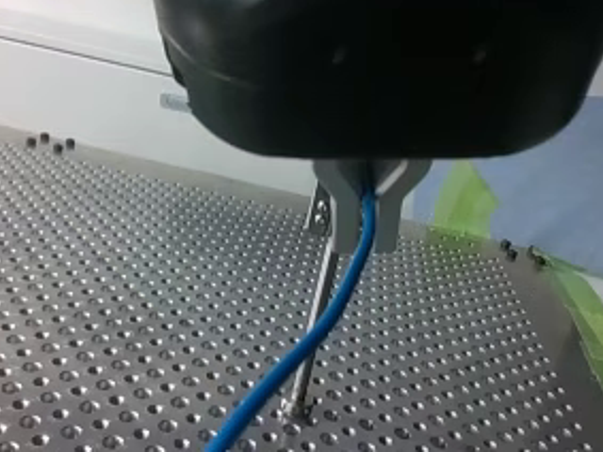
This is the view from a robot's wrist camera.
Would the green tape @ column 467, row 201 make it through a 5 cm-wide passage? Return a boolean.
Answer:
false
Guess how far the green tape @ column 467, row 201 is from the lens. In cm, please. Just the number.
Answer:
74.8
